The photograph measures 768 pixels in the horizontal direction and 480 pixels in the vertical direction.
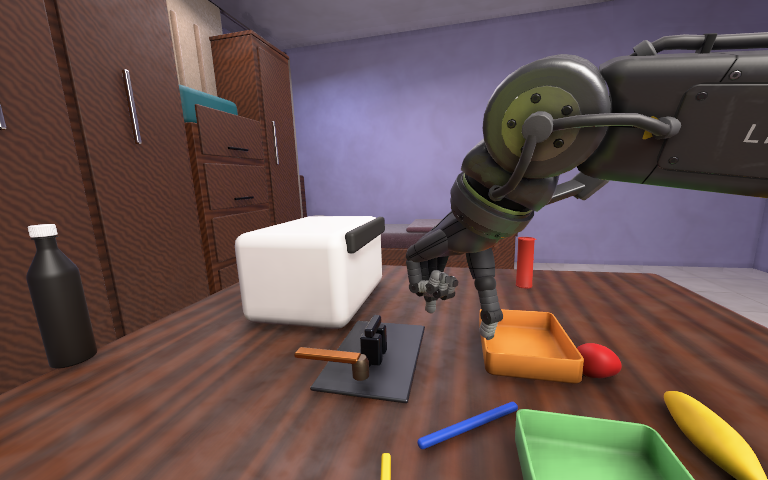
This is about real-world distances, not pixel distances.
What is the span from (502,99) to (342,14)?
146.86 inches

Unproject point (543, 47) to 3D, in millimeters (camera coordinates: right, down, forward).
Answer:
(1686, -2035, 3276)

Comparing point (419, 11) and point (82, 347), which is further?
point (419, 11)

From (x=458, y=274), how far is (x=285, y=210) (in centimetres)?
230.9

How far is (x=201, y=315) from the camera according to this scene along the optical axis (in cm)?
65.6

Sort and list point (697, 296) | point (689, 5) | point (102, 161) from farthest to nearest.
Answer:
1. point (689, 5)
2. point (102, 161)
3. point (697, 296)

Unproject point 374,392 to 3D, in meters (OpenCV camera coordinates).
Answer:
(-0.012, 0.192, 0.390)

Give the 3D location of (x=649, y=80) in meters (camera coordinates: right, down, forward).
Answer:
(0.130, -0.078, 0.152)

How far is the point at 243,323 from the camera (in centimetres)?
61.1

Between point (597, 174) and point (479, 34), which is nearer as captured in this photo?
point (597, 174)

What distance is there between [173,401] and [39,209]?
4.418 ft

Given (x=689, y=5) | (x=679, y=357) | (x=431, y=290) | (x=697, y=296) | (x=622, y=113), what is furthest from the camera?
(x=689, y=5)

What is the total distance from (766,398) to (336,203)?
399.7cm

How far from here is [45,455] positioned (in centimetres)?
32.1

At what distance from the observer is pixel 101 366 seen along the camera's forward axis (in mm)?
480

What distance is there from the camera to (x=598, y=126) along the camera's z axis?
0.165 meters

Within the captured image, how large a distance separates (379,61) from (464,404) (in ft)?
13.265

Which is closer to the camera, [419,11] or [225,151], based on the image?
[225,151]

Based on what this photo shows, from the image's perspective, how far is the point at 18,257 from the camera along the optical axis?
1.126m

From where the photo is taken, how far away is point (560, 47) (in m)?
3.242

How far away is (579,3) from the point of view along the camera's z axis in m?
3.100

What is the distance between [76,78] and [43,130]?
0.273 m

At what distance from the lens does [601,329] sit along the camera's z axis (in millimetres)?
538
